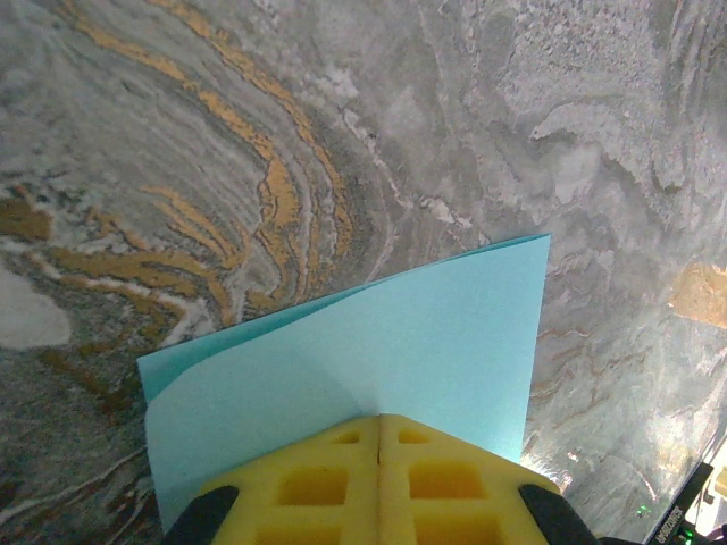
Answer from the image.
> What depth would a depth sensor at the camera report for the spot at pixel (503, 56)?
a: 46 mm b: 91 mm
b
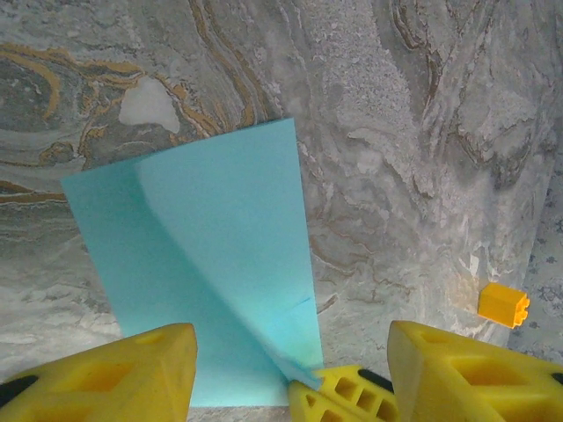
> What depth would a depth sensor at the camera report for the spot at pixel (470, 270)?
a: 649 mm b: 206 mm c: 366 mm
c
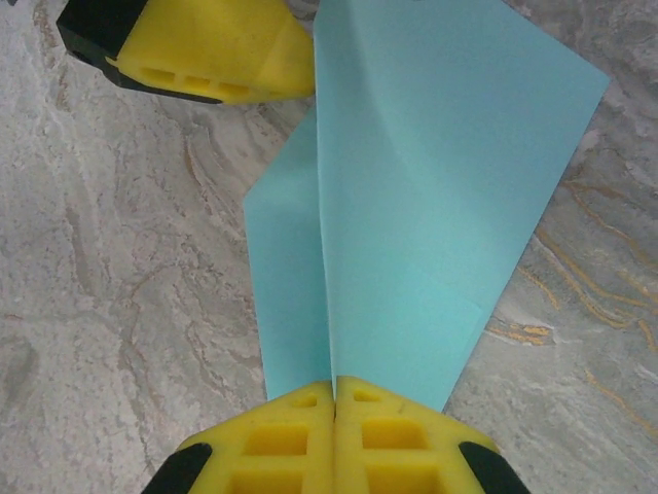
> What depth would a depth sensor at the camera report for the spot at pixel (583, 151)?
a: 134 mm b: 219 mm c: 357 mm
a
